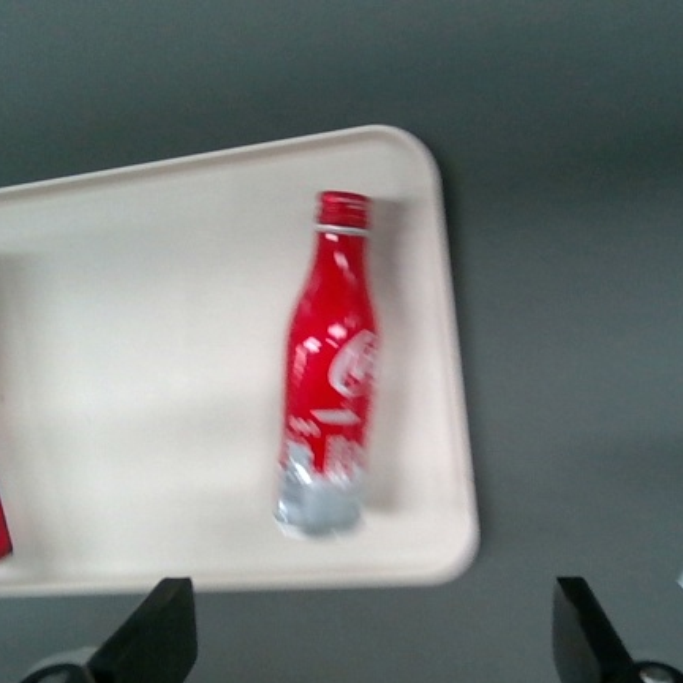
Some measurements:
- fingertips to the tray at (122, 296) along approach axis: 24 cm.
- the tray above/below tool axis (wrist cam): 8 cm up.
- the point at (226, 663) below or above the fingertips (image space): Below.
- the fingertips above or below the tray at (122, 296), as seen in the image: Below.
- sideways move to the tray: 17 cm to the left.
